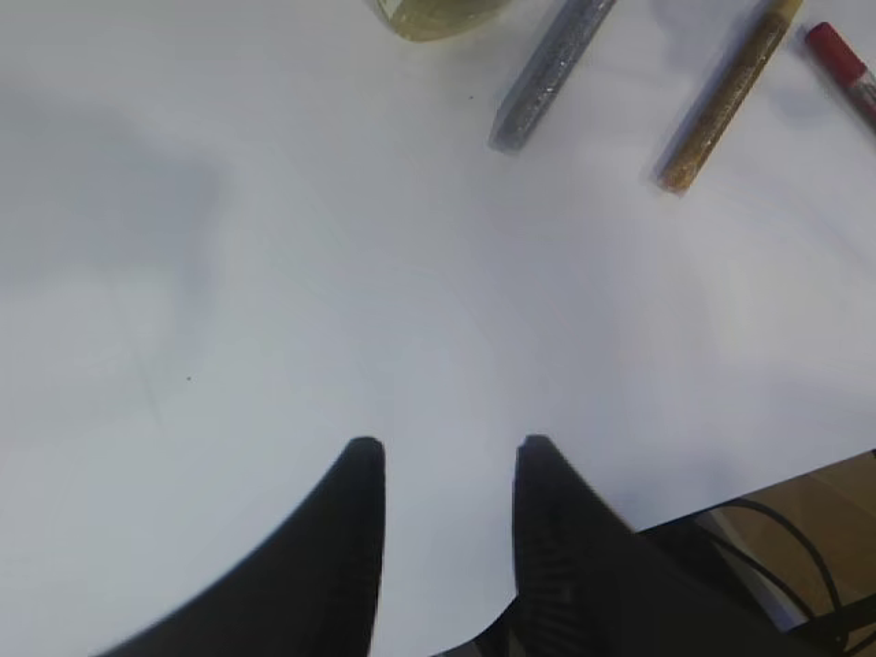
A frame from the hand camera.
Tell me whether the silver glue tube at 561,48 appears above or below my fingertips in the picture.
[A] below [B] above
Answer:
[B] above
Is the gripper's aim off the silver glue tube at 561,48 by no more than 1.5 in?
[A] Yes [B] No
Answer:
[B] No
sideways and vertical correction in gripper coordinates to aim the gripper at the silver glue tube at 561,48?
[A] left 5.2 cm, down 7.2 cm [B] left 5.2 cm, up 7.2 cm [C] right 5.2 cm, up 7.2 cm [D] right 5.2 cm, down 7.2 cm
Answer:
[C] right 5.2 cm, up 7.2 cm
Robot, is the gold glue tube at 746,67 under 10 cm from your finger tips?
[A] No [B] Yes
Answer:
[A] No
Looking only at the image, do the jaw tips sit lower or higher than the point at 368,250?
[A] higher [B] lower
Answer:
[B] lower
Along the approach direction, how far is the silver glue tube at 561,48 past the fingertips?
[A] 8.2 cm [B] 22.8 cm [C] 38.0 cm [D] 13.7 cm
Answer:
[B] 22.8 cm
